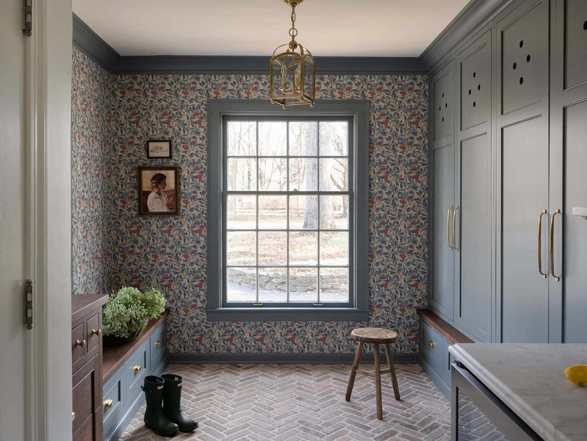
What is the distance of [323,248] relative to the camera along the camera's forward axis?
4.53 metres

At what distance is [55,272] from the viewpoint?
1325 millimetres

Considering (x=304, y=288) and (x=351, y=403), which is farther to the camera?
(x=304, y=288)

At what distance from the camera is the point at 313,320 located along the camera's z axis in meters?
4.41

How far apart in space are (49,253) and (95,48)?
3.07m

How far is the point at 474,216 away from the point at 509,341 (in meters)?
0.98

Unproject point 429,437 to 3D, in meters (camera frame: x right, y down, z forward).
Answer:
(0.91, 1.45, 2.99)

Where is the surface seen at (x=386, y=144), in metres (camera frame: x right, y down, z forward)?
(0.92, -0.75, 4.41)

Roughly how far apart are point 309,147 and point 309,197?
1.67ft

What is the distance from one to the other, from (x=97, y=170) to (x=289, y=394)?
8.44 ft

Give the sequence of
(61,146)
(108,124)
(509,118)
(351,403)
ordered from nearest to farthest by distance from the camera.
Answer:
(61,146) < (509,118) < (351,403) < (108,124)

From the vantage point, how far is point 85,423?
2245 millimetres

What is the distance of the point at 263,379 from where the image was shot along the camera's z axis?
3991mm

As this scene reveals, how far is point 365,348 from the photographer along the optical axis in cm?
442

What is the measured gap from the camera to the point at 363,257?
440 cm

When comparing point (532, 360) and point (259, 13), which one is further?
point (259, 13)

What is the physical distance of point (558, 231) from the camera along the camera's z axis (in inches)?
90.9

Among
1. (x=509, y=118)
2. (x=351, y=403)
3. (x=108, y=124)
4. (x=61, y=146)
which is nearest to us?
(x=61, y=146)

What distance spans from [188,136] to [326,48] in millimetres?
1547

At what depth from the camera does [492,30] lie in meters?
3.08

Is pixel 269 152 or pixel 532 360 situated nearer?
pixel 532 360

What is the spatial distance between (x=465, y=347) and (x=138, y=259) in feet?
11.3

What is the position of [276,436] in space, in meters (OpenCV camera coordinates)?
(-0.11, 1.46, 3.00)
